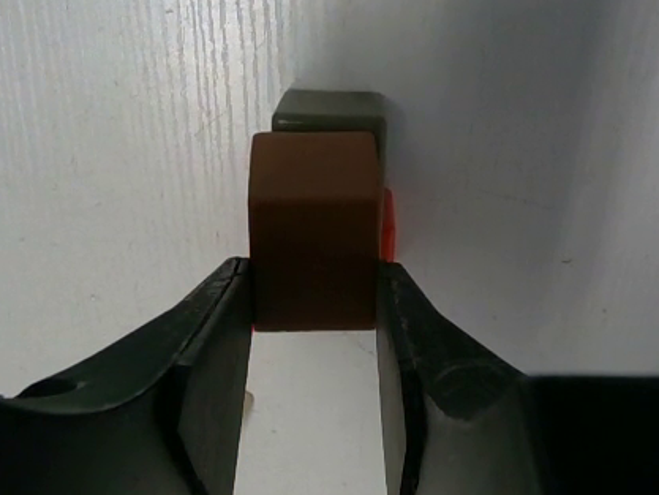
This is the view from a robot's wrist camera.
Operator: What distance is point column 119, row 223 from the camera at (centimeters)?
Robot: 20.3 centimeters
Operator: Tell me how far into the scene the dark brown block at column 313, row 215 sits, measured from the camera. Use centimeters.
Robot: 13.8 centimeters
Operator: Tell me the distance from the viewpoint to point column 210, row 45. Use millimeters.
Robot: 175 millimeters
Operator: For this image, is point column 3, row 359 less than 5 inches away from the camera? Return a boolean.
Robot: false
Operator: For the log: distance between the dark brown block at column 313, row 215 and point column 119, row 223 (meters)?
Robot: 0.091 meters
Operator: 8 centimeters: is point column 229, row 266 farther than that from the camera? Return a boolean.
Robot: true
